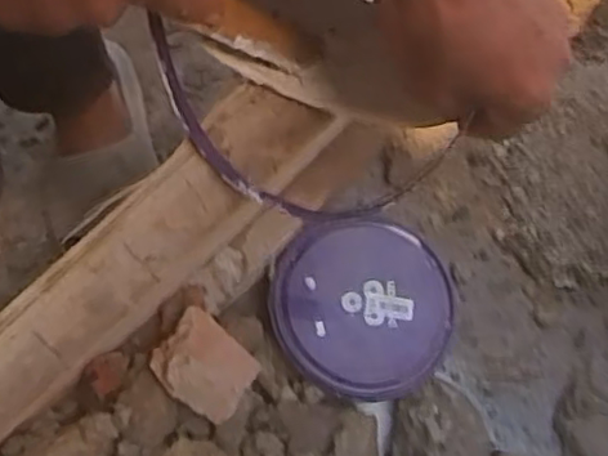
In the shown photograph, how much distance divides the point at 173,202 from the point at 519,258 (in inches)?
15.71

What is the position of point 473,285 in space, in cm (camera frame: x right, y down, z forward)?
(16.5, 5.6, 77.9)

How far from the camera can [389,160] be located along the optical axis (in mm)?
793

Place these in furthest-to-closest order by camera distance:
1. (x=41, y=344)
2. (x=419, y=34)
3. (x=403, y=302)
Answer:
(x=403, y=302), (x=41, y=344), (x=419, y=34)

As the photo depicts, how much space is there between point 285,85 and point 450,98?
164 mm

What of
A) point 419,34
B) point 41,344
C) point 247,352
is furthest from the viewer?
point 247,352

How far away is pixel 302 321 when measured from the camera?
0.735 meters

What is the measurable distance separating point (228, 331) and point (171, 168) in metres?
0.223

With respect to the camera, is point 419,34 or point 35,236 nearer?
point 419,34

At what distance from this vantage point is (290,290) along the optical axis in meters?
0.740

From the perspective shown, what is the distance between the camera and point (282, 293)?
29.14 inches

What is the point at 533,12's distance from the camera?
35.7 centimetres

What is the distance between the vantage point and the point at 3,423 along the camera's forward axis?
0.492 meters

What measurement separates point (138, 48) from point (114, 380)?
0.369 metres

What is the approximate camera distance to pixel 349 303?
0.747 metres

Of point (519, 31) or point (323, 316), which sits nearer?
point (519, 31)

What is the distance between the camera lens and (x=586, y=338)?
761 mm

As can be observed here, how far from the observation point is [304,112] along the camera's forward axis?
530 millimetres

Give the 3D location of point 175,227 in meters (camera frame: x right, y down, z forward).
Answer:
(-0.082, 0.000, 0.512)

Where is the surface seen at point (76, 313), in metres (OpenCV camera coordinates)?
(-0.140, 0.053, 0.493)

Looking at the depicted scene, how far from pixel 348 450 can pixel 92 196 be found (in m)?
0.332

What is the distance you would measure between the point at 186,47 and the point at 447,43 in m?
0.568
